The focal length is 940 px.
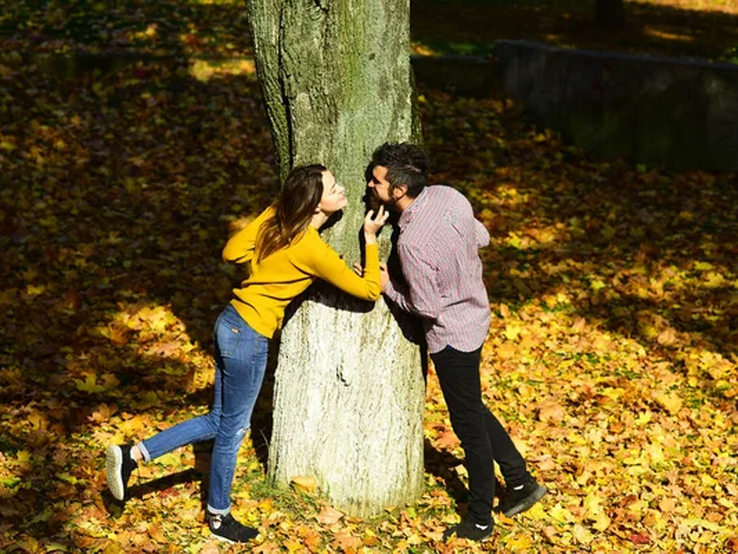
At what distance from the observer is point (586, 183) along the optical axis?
1027cm

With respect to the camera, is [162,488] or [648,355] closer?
[162,488]

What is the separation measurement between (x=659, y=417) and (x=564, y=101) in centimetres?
588

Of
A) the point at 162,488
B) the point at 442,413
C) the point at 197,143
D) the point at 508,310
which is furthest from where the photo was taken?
the point at 197,143

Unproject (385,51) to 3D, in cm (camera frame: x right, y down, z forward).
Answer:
(8, -108, 450)

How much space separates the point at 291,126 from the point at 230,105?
7.06 m

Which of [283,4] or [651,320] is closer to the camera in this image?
[283,4]

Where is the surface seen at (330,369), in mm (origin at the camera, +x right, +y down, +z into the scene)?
(-203, 481, 4901)

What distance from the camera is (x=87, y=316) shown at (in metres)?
7.27

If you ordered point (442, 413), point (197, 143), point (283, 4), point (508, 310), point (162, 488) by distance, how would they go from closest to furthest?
point (283, 4) → point (162, 488) → point (442, 413) → point (508, 310) → point (197, 143)

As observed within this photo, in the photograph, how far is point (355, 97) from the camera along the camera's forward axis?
4.52 m

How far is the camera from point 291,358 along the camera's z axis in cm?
501

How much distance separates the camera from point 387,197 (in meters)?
4.55

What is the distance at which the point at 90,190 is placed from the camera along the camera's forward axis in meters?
9.44

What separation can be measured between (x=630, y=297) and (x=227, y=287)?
11.1 ft

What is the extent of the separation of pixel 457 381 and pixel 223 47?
9.27 meters

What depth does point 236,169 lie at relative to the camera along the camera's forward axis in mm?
10165

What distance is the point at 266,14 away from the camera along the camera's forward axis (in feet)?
14.9

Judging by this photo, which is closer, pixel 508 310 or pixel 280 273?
pixel 280 273

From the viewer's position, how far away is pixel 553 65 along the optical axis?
11.4 meters

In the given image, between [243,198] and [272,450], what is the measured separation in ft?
15.5

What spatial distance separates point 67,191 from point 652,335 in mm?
5758

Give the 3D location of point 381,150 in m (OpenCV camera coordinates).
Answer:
(0.06, -0.62, 4.56)
